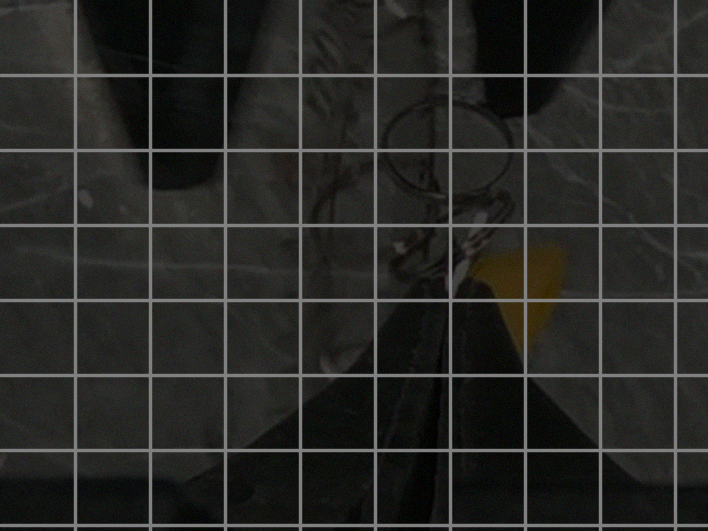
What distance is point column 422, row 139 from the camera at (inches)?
Around 19.0 inches
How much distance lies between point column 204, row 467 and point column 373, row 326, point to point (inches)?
Around 3.6 inches
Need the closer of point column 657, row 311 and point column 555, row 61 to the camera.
Point column 555, row 61
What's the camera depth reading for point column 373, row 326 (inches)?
Around 18.1 inches
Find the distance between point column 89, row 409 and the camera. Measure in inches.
Around 16.6 inches
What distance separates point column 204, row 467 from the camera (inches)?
Around 17.0 inches
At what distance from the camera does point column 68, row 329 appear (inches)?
Around 16.7 inches
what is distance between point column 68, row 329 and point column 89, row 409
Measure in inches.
Around 1.3 inches
